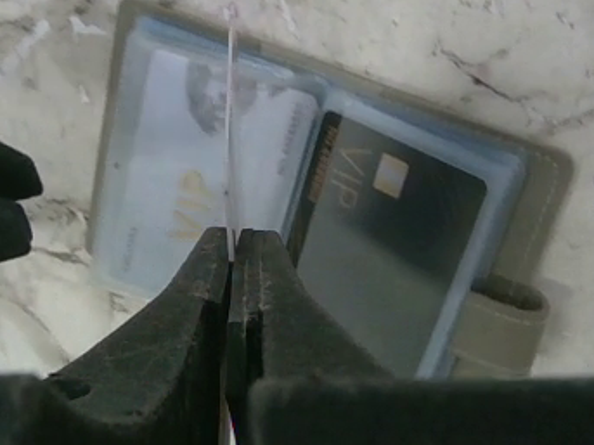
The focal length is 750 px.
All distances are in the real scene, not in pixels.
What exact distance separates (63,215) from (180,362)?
0.241 m

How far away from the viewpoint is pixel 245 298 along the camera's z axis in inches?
4.10

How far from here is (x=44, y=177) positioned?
0.307 m

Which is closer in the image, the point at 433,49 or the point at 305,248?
the point at 433,49

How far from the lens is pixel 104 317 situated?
1.023 ft

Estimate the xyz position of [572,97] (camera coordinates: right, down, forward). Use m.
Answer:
(0.073, -0.033, 0.199)

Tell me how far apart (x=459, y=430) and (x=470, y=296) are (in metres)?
0.184

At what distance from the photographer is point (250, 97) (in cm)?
23.0

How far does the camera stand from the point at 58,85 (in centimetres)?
28.9

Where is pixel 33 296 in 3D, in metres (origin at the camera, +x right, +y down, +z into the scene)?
(-0.116, 0.032, 0.330)

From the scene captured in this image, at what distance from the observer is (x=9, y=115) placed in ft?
1.006

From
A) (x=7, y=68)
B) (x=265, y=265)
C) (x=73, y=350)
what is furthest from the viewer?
(x=73, y=350)

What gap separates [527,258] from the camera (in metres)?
0.215

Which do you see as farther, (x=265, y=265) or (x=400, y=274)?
(x=400, y=274)

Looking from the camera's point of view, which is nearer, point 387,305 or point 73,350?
point 387,305

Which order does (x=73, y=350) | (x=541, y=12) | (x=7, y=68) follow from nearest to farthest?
(x=541, y=12) → (x=7, y=68) → (x=73, y=350)

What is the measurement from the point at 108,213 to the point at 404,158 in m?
0.107

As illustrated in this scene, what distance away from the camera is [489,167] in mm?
199

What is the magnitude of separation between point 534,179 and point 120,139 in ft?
0.426

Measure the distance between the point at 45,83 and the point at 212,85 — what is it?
0.318ft

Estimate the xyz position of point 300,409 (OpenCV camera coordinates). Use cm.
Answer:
(0.0, 0.8, 3.3)

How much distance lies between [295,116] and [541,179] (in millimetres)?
73

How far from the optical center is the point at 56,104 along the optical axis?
0.958 feet
